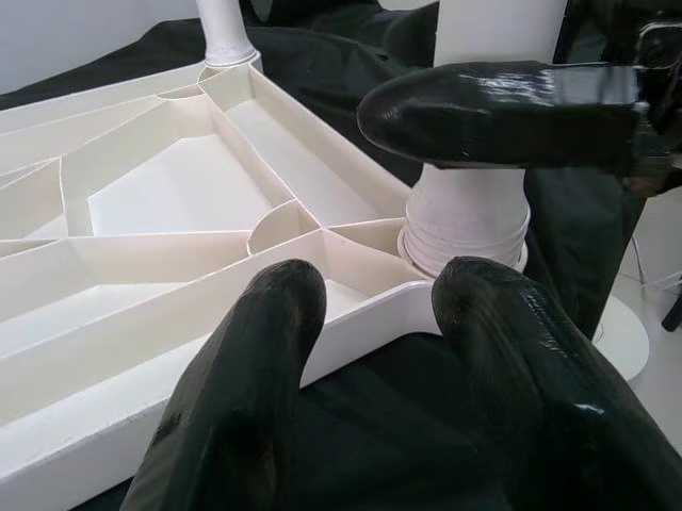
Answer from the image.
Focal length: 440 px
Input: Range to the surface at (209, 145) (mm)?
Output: 239 millimeters
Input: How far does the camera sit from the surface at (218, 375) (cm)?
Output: 6.0 centimeters
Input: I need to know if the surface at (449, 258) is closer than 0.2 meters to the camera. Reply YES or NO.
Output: YES
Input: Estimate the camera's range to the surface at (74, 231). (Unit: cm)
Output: 17.1 centimeters
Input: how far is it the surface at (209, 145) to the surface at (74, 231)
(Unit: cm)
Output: 9.0 centimeters
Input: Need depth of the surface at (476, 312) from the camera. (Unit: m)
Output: 0.076 meters
